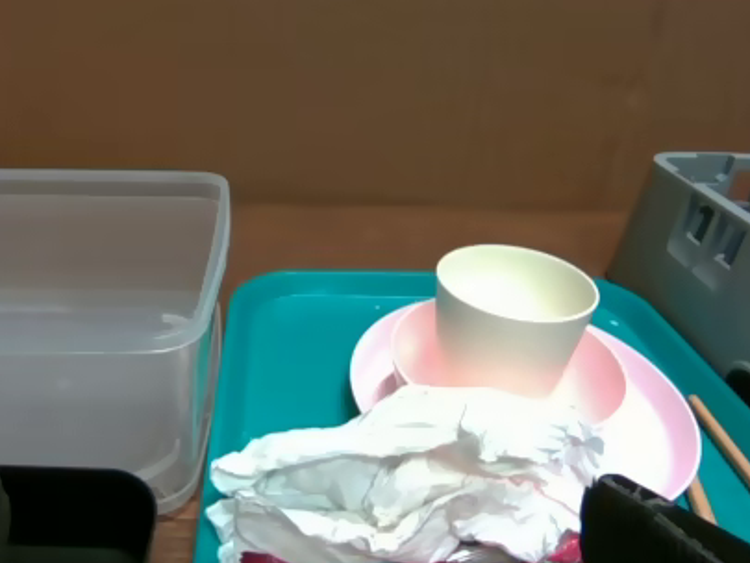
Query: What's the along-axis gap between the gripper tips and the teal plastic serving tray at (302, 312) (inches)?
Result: 12.4
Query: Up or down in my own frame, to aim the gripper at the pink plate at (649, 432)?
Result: down
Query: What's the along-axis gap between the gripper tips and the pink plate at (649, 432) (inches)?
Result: 7.3
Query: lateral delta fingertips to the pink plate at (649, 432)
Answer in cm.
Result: 19.0 to the right
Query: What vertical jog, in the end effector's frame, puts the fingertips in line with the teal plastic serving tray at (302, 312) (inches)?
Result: 5.4 down
